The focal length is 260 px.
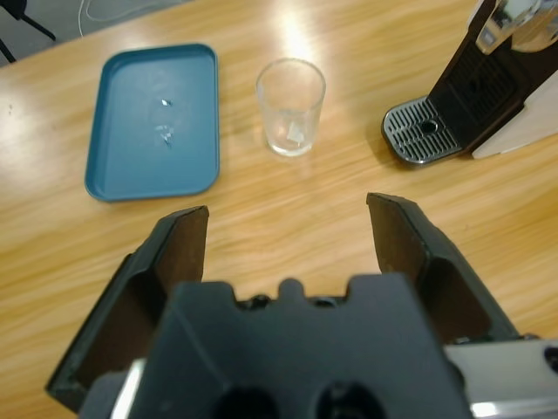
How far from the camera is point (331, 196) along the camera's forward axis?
32.0cm

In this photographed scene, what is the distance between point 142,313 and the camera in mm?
77

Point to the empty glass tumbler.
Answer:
(289, 106)

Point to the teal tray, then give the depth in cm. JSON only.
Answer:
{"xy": [132, 167], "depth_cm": 33.7}

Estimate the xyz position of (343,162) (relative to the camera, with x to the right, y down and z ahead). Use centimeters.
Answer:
(7.6, -8.1, 33.2)

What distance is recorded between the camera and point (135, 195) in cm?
31.8

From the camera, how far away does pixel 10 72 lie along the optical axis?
1.277 feet

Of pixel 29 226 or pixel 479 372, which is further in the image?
pixel 29 226

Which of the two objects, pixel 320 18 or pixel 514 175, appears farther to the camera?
pixel 320 18

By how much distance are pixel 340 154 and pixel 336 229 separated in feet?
0.327

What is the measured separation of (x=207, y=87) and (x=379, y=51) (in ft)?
0.838

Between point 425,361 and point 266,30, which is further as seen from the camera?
point 266,30

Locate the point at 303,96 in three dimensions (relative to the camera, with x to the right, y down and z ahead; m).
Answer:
(0.024, -0.164, 0.327)

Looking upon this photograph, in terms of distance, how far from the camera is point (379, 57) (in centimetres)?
37.5

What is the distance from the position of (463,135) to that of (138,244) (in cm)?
40.1

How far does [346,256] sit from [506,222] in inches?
7.70

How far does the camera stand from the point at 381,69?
369 mm

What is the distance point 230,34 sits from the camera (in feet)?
1.296

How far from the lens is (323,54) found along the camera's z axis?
379 millimetres
